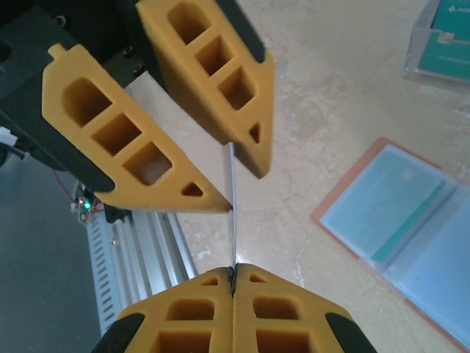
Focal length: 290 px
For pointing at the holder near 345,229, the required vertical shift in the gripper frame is down.
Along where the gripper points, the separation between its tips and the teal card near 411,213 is 13 centimetres.
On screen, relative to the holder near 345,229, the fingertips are lower.
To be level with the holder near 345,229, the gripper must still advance 14 centimetres.
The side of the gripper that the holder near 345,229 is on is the right.
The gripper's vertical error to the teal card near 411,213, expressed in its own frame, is 6 centimetres down.
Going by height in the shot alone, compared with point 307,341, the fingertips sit higher.
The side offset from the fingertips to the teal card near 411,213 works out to 14 centimetres to the right.
